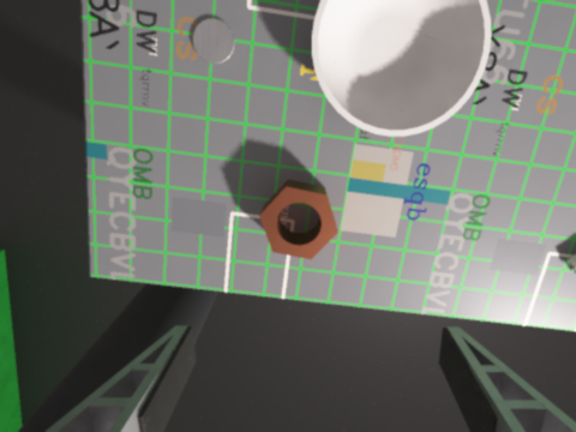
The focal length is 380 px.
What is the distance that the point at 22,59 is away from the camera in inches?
44.16

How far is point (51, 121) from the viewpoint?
1.168m

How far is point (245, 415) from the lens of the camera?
145.7 centimetres

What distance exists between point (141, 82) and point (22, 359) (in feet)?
5.206

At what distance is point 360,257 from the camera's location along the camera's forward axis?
235 mm

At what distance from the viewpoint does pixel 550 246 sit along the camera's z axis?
228mm

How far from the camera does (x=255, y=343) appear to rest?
4.471 feet

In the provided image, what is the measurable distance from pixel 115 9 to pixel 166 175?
0.088m

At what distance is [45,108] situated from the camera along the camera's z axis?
3.800 feet

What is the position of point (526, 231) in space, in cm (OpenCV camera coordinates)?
(14.8, 0.9, 22.6)

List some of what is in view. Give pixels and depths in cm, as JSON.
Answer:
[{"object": "nut", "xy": [293, 239], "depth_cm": 22.1}, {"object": "coin", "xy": [214, 41], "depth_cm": 20.2}, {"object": "bowl", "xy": [400, 60], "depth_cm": 19.8}]

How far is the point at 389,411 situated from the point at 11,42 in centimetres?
170.5

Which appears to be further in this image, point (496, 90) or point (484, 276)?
point (484, 276)

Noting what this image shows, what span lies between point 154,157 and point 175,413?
1502 mm

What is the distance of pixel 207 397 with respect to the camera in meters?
1.439

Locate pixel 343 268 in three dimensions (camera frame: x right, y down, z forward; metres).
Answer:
(0.036, 0.033, 0.238)
